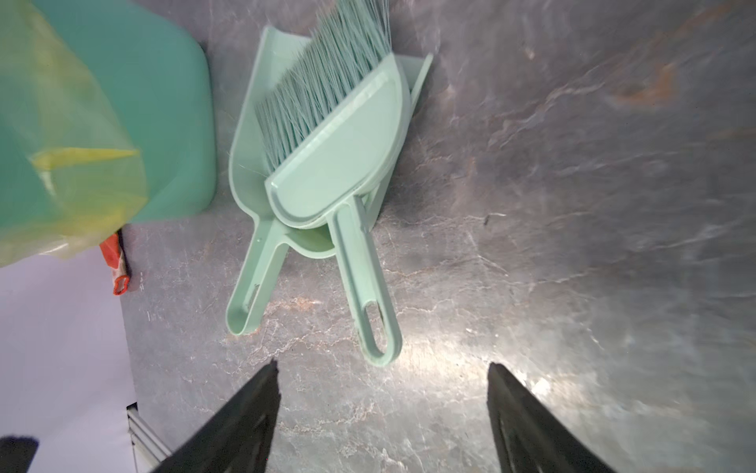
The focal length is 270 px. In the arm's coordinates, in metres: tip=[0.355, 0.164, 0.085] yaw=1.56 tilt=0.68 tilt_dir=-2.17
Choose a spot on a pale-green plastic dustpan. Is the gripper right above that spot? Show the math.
Pale-green plastic dustpan: at (277, 235)
Where the gripper would land: (449, 306)
Gap right in the picture ≈ -0.115 m
Gap up in the picture ≈ 0.036 m
Picture right, in the arm's axes = (cos(yaw), sin(yaw)) = (cos(1.56), sin(1.56)) = (0.011, 1.000)
Picture up, in the arm's axes = (-sin(yaw), cos(yaw)) = (-1.000, 0.011)
Move = gap right × picture right + gap up × picture up = -0.115 × (0.011, 1.000) + 0.036 × (-1.000, 0.011) = (-0.037, -0.115) m
Target = tip + move = (0.355, 0.164) + (-0.037, -0.115) = (0.318, 0.049) m
Length of the move = √((-0.037)² + (-0.115)²) = 0.121 m
Lined up (within 0.02 m)? 0.121 ≥ 0.02, so no
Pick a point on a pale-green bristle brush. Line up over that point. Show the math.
Pale-green bristle brush: at (347, 48)
Where the gripper would land: (449, 306)
Gap right in the picture ≈ -0.067 m
Gap up in the picture ≈ 0.148 m
Picture right, in the arm's axes = (cos(yaw), sin(yaw)) = (cos(1.56), sin(1.56)) = (0.011, 1.000)
Picture up, in the arm's axes = (-sin(yaw), cos(yaw)) = (-1.000, 0.011)
Move = gap right × picture right + gap up × picture up = -0.067 × (0.011, 1.000) + 0.148 × (-1.000, 0.011) = (-0.149, -0.065) m
Target = tip + move = (0.355, 0.164) + (-0.149, -0.065) = (0.206, 0.099) m
Length of the move = √((-0.149)² + (-0.065)²) = 0.163 m
Already lined up (within 0.02 m)? 0.163 ≥ 0.02, so no
